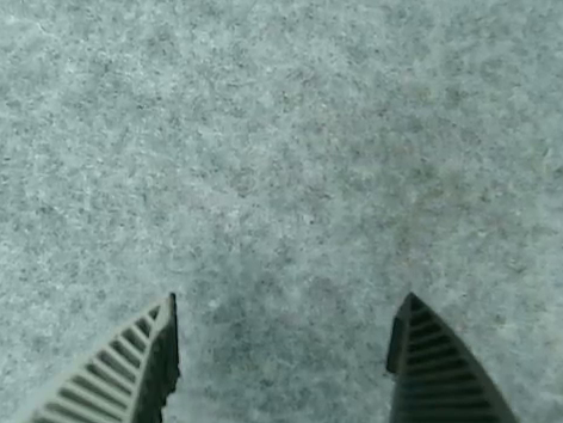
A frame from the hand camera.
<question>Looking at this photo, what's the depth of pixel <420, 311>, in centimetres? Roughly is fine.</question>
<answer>Depth: 13 centimetres.</answer>
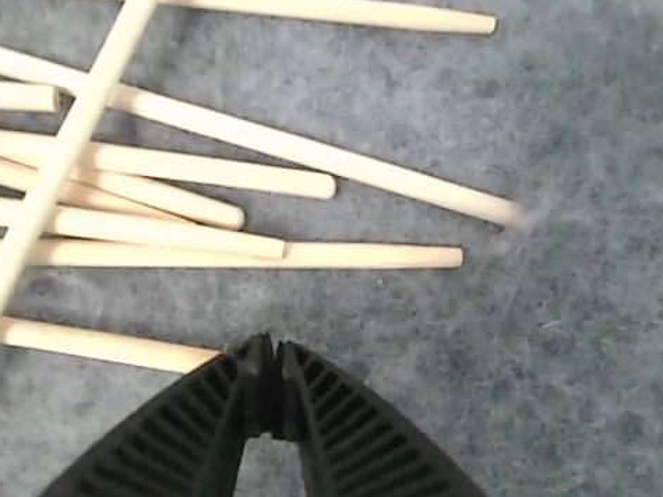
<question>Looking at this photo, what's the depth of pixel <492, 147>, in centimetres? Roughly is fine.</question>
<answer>Depth: 15 centimetres.</answer>
